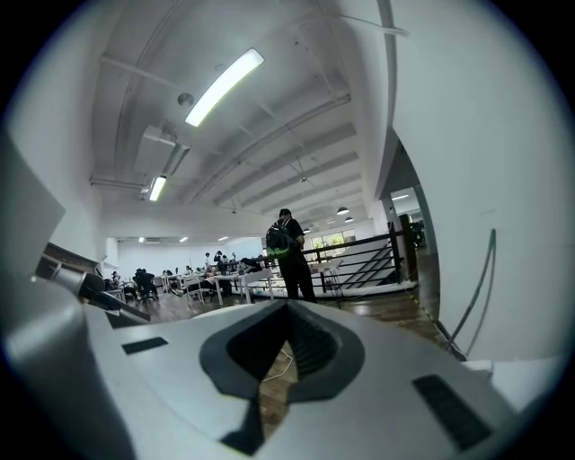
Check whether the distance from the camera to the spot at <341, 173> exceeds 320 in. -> Nope
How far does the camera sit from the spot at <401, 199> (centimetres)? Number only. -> 376.0
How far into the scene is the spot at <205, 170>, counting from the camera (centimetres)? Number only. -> 312.4
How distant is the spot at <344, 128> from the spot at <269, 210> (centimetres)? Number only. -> 417.4
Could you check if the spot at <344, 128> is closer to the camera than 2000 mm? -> Nope
